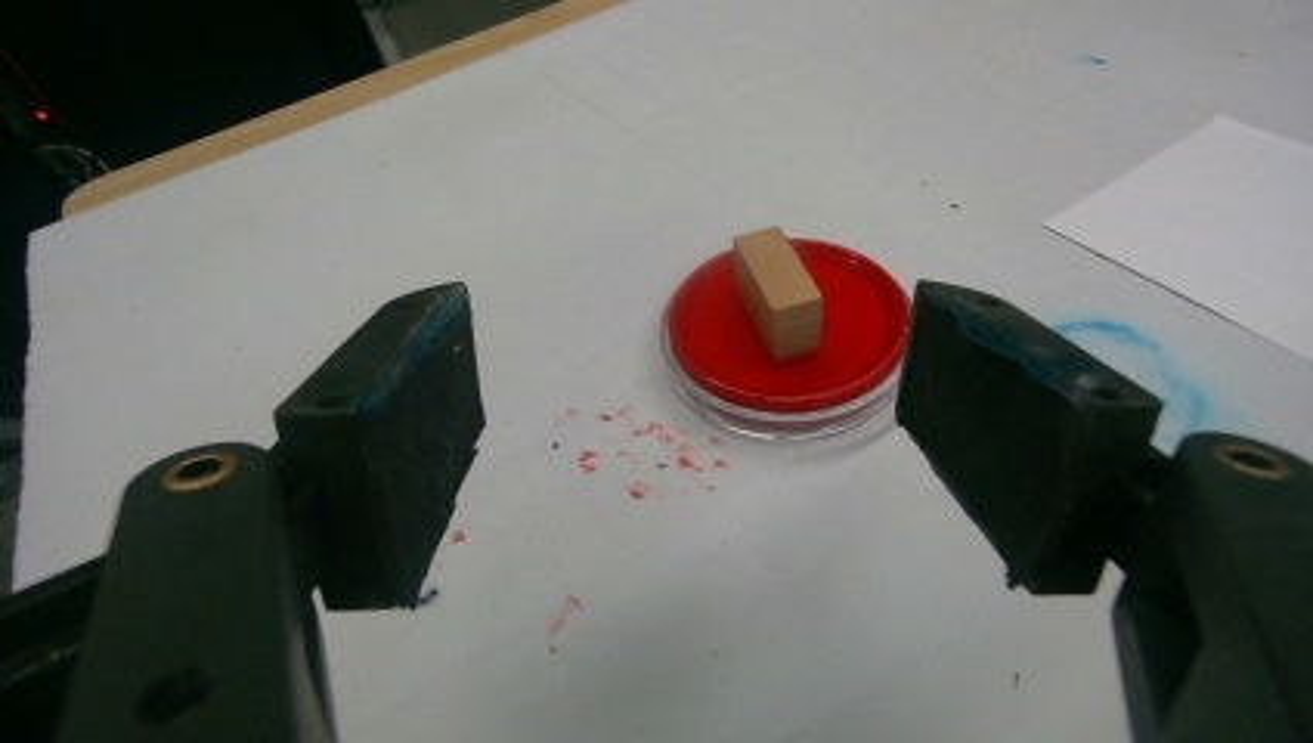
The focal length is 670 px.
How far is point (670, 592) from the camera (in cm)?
17.3
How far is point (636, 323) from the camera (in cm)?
24.2
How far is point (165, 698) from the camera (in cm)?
4.7
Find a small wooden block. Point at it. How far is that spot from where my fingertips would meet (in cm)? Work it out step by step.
Where the fingertips would meet: at (686, 342), depth ≈ 10.8 cm
Small wooden block: at (778, 286), depth ≈ 18.9 cm
Forward = object depth - fingertip depth = 18.9 - 10.8 = 8.1 cm
Right of the fingertips ≈ 3.0 cm
Down from the fingertips ≈ -2.0 cm
Total distance = √(forward² + right² + down²) = √(8.1² + 3.0² + (-2.0)²) = 8.9 cm
